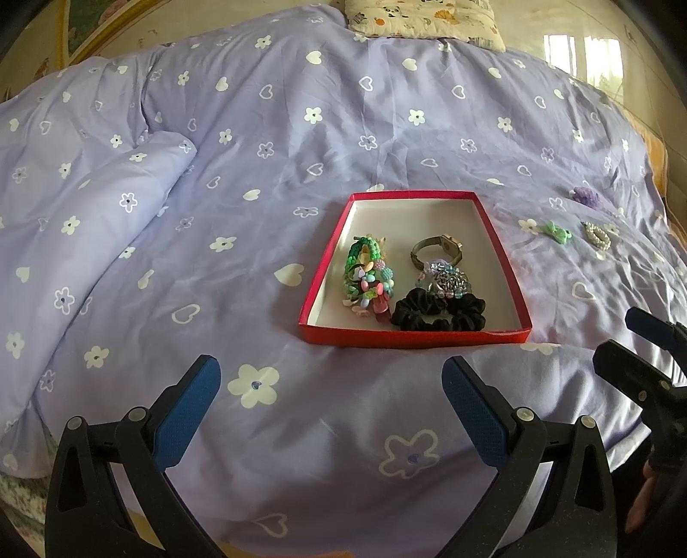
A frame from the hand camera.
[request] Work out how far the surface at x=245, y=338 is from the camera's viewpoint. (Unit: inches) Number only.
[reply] 9.8
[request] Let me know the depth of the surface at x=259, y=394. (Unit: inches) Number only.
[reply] 7.8
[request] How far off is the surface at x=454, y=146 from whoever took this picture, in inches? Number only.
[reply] 20.4
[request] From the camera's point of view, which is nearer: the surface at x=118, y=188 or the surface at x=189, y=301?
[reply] surface at x=189, y=301
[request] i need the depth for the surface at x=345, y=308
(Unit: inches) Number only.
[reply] 10.9
